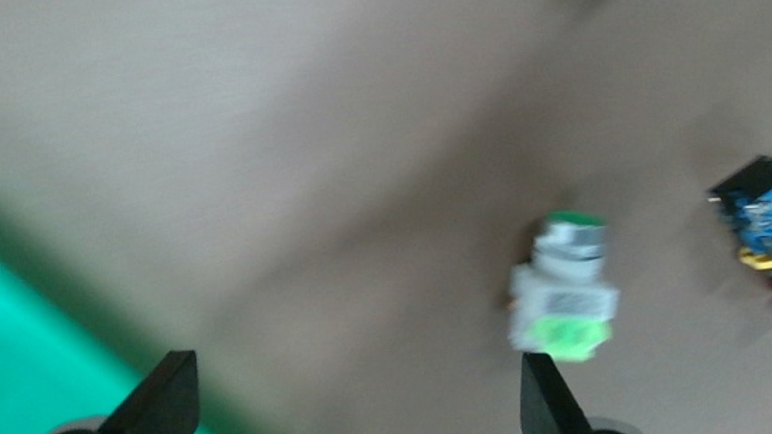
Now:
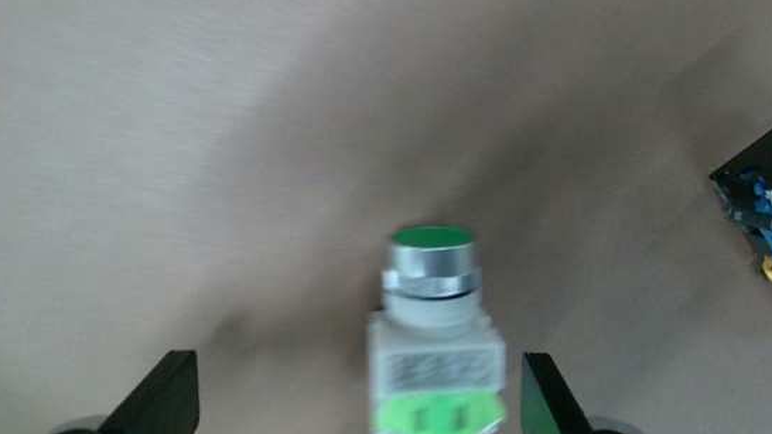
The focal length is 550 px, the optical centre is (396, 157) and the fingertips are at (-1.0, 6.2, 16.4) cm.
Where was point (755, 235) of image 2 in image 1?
[735, 232]
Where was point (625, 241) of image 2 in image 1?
[647, 232]
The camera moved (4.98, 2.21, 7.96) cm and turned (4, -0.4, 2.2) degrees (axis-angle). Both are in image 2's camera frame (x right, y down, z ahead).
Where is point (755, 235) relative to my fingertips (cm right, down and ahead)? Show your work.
Same point in image 1: (735, 232)
Lens distortion: small
Corrected for the turn = (735, 232) rotated by (-4, 0.4, -2.2) degrees = (748, 259)
Parallax in y = 259 - 235 = 24 px
Pixels from centre = 259 - 157 = 102 px
Depth = (focal length * move down - pixels from centre * move ahead) / parallax = (550 * 2.21 - 102 * 7.96) / 24 = (1215.5 - 811.92) / 24 = 403.58 / 24 = 16.8 cm
Right of the camera ~ 11.2 cm
Down from the camera ~ 2.4 cm
Offset = (right, down, depth) - fingertips = (11.2, 2.4, 16.8) - (-1.0, 6.2, 16.4) = (12.2, -3.8, 0.4) cm
Between the fingers? no
